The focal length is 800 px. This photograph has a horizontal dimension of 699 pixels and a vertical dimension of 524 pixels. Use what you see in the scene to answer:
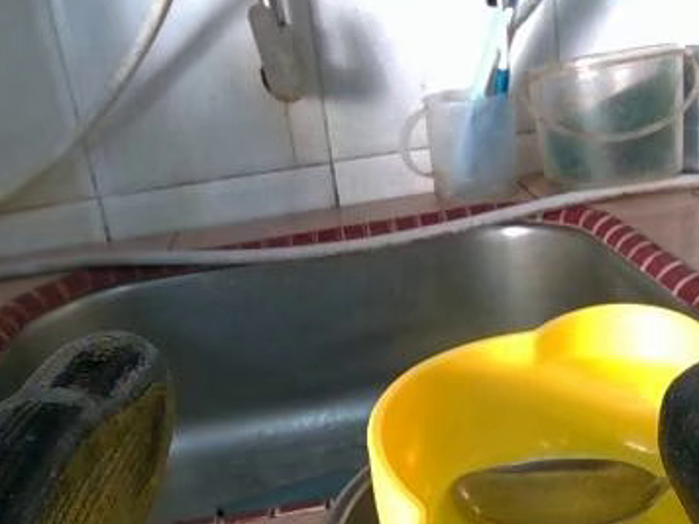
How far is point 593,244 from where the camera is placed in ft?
1.758

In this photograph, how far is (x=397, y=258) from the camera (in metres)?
0.588

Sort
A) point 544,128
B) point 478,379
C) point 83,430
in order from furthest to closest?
point 544,128 → point 478,379 → point 83,430

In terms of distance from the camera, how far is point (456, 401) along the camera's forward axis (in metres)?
0.226

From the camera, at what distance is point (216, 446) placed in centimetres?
59.6

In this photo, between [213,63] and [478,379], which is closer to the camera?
[478,379]

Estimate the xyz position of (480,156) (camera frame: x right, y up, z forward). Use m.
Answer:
(0.100, 0.080, 0.601)

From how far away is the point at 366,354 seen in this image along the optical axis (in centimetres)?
60.9

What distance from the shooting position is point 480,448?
0.228 m

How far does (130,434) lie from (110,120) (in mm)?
592

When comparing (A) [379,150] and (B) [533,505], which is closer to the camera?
(B) [533,505]

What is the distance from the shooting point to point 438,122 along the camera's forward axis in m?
0.605

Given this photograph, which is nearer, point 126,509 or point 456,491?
point 126,509

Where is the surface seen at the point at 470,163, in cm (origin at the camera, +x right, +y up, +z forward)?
(9.3, 7.5, 60.4)

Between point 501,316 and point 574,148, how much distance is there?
13.8 centimetres

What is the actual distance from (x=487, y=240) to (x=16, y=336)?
0.337 metres

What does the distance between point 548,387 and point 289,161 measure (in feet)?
1.481

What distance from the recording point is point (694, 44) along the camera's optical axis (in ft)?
1.926

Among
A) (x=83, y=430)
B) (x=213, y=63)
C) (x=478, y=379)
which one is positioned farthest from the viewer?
(x=213, y=63)

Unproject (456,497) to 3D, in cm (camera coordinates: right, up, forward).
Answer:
(3.0, -6.5, 21.1)

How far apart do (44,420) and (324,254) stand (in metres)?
0.506

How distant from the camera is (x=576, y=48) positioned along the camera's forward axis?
2.148ft

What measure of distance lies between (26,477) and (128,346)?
0.103ft
